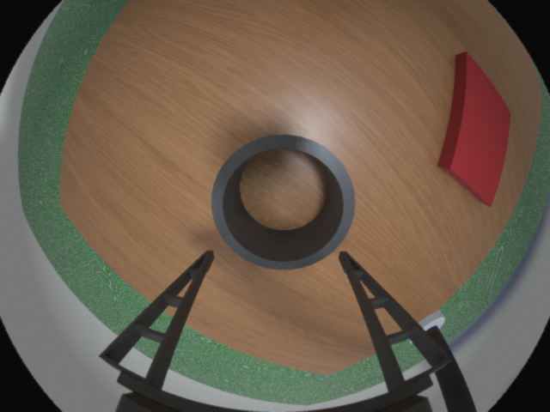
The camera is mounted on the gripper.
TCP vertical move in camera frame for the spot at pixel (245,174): Up
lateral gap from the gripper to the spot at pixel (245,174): Left: 27 millimeters
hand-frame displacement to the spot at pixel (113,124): Left: 186 millimeters, up: 111 millimeters and forward: 61 millimeters
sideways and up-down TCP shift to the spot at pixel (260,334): Left: 23 millimeters and down: 196 millimeters
